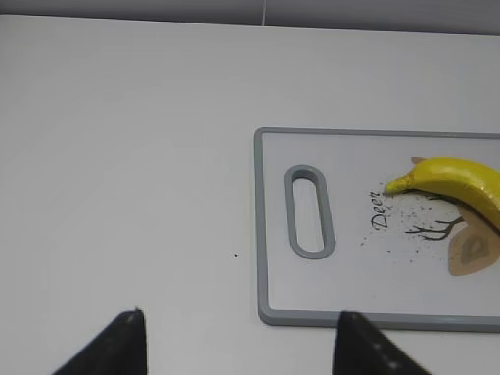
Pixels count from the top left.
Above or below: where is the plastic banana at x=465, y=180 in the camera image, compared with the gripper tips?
In the camera image, the plastic banana at x=465, y=180 is above the gripper tips.

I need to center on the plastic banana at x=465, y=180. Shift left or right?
The answer is right.

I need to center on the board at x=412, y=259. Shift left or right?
The answer is right.

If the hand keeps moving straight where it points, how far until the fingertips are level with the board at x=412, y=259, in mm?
Roughly 271 millimeters ahead of the tips.

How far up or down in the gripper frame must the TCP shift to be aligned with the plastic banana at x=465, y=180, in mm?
Go 46 millimeters down.

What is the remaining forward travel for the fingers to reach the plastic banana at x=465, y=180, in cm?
31.7 centimeters more.

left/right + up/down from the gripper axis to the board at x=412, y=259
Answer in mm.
Move the gripper 149 millimeters right and 102 millimeters down.

